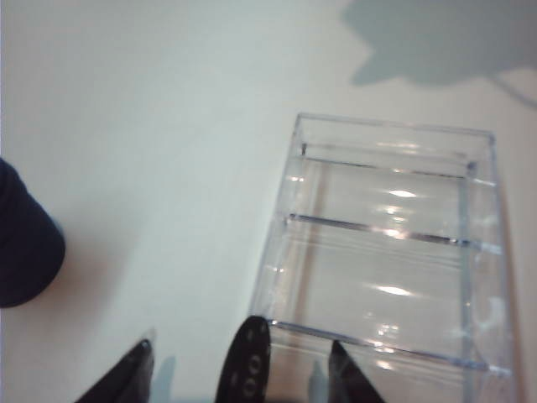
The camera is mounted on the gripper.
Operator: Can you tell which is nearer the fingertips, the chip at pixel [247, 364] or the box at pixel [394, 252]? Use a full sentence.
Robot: Of the chip at pixel [247, 364] and the box at pixel [394, 252], the manipulator's fingertips sit nearer to the chip.
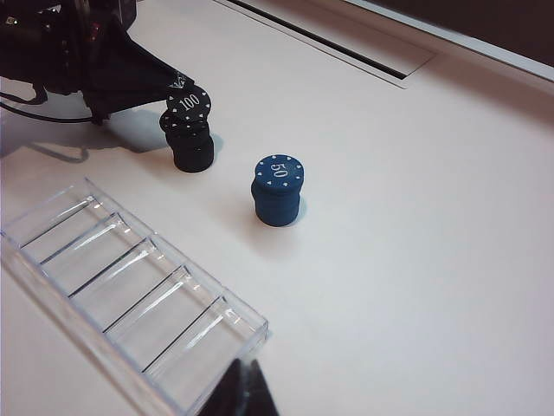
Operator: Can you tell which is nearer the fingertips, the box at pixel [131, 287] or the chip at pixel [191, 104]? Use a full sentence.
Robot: Of the box at pixel [131, 287] and the chip at pixel [191, 104], the manipulator's fingertips sit nearer to the box.
